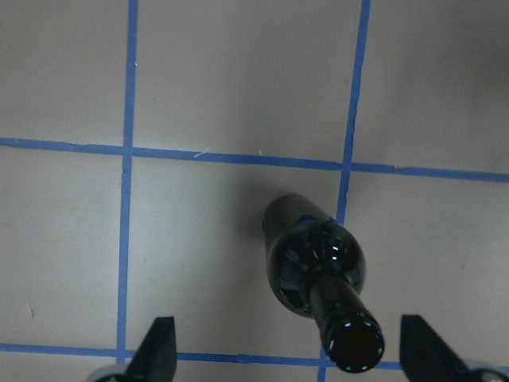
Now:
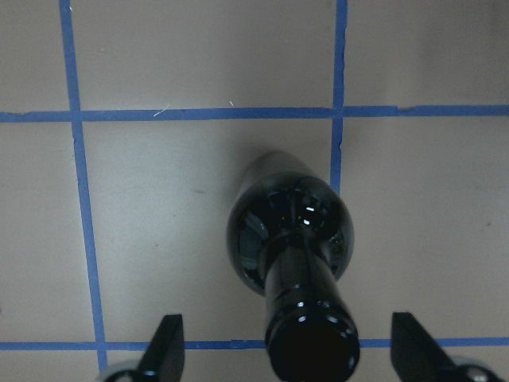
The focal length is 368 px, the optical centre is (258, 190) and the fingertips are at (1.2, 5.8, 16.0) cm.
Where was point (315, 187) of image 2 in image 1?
[337, 231]
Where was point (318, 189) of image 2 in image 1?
[340, 232]
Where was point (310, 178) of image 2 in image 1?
[332, 223]
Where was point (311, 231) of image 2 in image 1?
[338, 265]
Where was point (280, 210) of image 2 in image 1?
[313, 248]
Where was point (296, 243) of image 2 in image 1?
[329, 274]
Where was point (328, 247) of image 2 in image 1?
[351, 277]
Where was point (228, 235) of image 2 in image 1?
[269, 262]
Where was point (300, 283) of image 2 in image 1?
[341, 302]
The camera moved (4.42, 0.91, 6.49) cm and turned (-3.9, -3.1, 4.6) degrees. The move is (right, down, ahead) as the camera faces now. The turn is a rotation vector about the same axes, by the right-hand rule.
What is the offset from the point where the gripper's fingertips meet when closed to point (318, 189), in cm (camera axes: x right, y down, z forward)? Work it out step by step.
Match in image 1: (340, 232)
Lens distortion: small
With the camera's turn undone = (340, 232) rotated by (3.9, 3.1, -4.6) degrees = (363, 200)
Disparity in x = 363 - 318 = 45 px
Pixels from centre = 363 - 258 = 105 px
Depth = (focal length * move right - pixels from centre * move ahead) / disparity = (368 * 4.42 - 105 * 6.49) / 45 = (1626.56 - 681.45) / 45 = 945.11 / 45 = 21.0 cm
Right of the camera = (x - centre x) * depth / focal length = (318 - 258) * 21.0 / 368 = 3.4 cm
Down from the camera = (y - centre y) * depth / focal length = (189 - 190) * 21.0 / 368 = -0.1 cm
From the fingertips = (right, down, depth) - fingertips = (3.4, -0.1, 21.0) - (1.2, 5.8, 16.0) = (2.2, -5.9, 5.0) cm
Is that point where the fingertips would close? no
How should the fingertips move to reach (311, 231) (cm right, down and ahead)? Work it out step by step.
Match in image 1: (338, 265)
Lens distortion: small
With the camera's turn undone = (338, 265) rotated by (3.9, 3.1, -4.6) degrees = (363, 233)
Disparity in x = 363 - 311 = 52 px
Pixels from centre = 363 - 258 = 105 px
Depth = (focal length * move right - pixels from centre * move ahead) / disparity = (368 * 4.42 - 105 * 6.49) / 52 = (1626.56 - 681.45) / 52 = 945.11 / 52 = 18.2 cm
Right of the camera = (x - centre x) * depth / focal length = (311 - 258) * 18.2 / 368 = 2.6 cm
Down from the camera = (y - centre y) * depth / focal length = (231 - 190) * 18.2 / 368 = 2.0 cm
From the fingertips = (right, down, depth) - fingertips = (2.6, 2.0, 18.2) - (1.2, 5.8, 16.0) = (1.4, -3.8, 2.2) cm
Is that point where the fingertips would close? no
